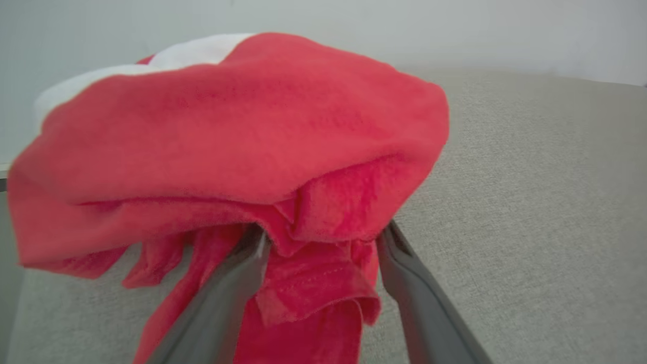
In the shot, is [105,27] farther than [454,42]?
No

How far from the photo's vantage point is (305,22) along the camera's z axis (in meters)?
0.360

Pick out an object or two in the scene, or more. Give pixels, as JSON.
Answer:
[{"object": "red garment", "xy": [227, 124]}]

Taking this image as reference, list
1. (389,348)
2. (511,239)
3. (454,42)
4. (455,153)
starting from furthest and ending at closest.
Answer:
(454,42) > (455,153) > (511,239) > (389,348)

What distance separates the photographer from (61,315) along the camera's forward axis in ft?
0.424

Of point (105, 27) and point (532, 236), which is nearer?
point (532, 236)

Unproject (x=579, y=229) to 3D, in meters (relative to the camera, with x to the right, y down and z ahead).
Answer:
(0.178, 0.032, 0.167)

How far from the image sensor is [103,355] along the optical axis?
11.7cm

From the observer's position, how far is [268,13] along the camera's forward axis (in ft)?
1.124

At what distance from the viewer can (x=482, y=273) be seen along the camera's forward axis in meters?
0.141

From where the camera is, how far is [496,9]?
1.268ft

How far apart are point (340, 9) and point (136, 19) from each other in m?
0.252

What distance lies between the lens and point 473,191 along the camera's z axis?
177 millimetres

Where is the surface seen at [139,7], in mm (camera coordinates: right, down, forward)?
(-215, -204, 306)

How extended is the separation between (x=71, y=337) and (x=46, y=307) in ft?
0.087

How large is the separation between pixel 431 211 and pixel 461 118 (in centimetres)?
11.3

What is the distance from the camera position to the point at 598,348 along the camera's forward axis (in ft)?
0.397

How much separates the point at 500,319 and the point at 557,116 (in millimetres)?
234
